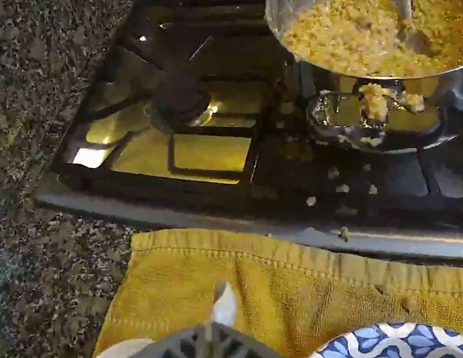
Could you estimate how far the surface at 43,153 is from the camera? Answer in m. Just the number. 0.544
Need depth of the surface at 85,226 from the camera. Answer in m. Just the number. 0.458
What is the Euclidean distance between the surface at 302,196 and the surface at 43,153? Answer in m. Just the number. 0.349
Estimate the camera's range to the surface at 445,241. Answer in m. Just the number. 0.351
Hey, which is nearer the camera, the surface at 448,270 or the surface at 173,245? surface at 448,270
